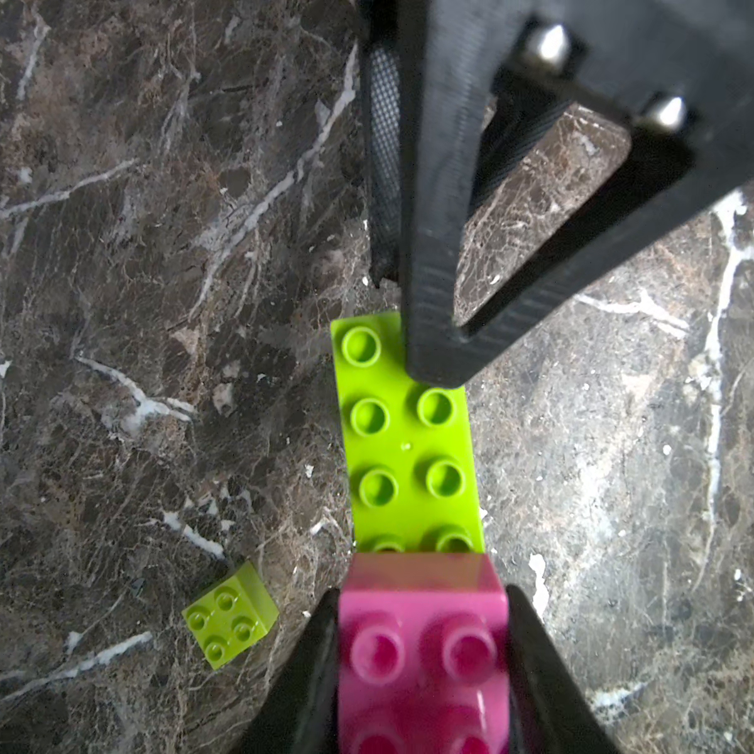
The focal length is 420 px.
Projected onto the approach axis, the distance from the fingertips to the lime brick at x=409, y=457 comes to 20 mm.
From the wrist cam's viewpoint, getting the tool on the lime brick at x=409, y=457 means going up.
For the fingers to line up with the lime brick at x=409, y=457, the hand should shift 1 mm left.
